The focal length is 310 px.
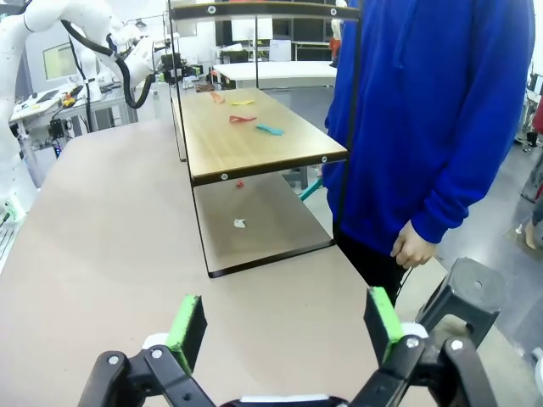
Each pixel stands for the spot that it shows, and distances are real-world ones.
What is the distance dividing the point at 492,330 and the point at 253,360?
1.43 metres

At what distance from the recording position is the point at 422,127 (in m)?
0.46

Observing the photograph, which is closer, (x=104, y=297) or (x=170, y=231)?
(x=104, y=297)

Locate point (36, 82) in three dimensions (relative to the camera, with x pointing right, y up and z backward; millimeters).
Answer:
(-4282, 2338, -4000)

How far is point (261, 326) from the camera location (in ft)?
1.17

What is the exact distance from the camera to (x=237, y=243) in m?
0.48

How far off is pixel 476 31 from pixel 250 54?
5.59 m

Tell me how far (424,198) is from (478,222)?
178.3cm

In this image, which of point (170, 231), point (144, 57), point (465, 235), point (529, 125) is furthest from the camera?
point (529, 125)

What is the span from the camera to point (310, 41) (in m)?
5.99

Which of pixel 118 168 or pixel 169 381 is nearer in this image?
pixel 169 381

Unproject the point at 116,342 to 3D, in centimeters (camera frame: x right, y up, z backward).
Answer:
(-19.6, -16.6, -32.4)

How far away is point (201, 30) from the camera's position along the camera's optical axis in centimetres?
554.7

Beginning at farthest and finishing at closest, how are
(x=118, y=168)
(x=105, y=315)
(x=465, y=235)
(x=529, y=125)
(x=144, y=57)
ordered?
(x=529, y=125)
(x=465, y=235)
(x=144, y=57)
(x=118, y=168)
(x=105, y=315)

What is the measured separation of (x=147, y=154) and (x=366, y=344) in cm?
70.1

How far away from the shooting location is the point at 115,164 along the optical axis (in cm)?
72.6

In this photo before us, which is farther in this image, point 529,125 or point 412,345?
point 529,125

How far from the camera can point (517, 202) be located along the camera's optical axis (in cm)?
205.4

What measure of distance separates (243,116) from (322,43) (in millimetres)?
6537

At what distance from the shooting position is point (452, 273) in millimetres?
951

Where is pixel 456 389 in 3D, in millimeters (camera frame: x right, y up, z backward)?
(58, -56, -71)

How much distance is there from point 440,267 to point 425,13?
1.50 metres

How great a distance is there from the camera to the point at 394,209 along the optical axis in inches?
22.89
